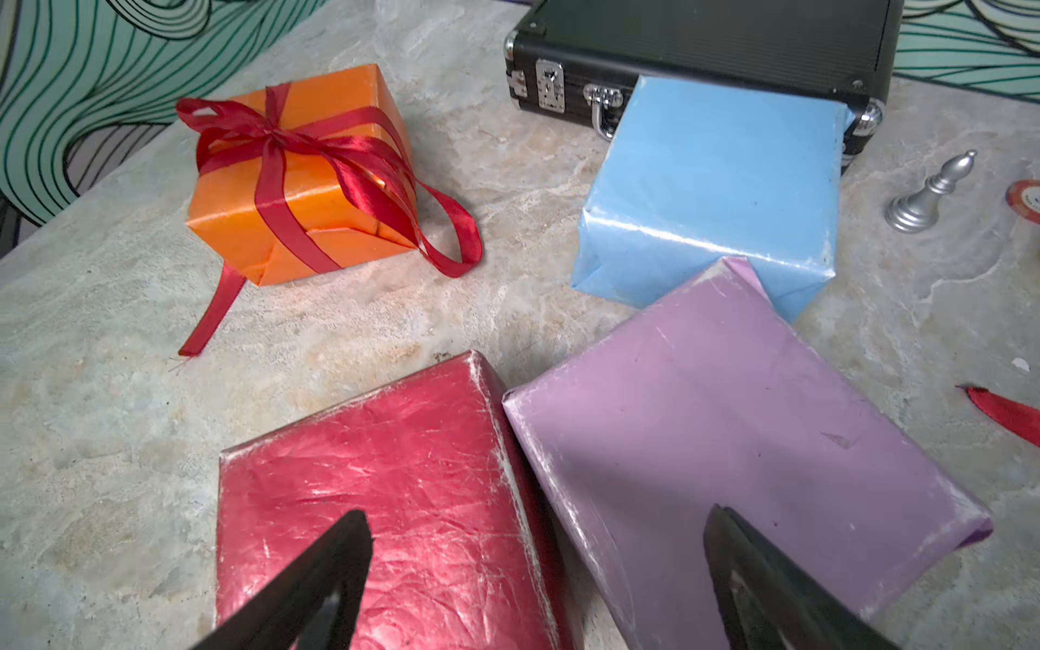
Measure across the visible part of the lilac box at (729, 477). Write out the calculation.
Physical size ≈ 13.5 cm
Endpoints: (588, 567), (862, 395)
Size in pixels = sqrt((862 - 588)^2 + (567 - 395)^2) = 324 px
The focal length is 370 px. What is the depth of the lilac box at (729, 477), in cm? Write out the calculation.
Distance from the camera = focal length * physical size / size in pixels = 370 * 13.5 / 324 = 15.4 cm
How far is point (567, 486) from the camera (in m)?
0.152
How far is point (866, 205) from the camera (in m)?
0.296
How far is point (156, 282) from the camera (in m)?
0.325
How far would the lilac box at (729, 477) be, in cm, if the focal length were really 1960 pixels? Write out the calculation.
Distance from the camera = focal length * physical size / size in pixels = 1960 * 13.5 / 324 = 81.7 cm
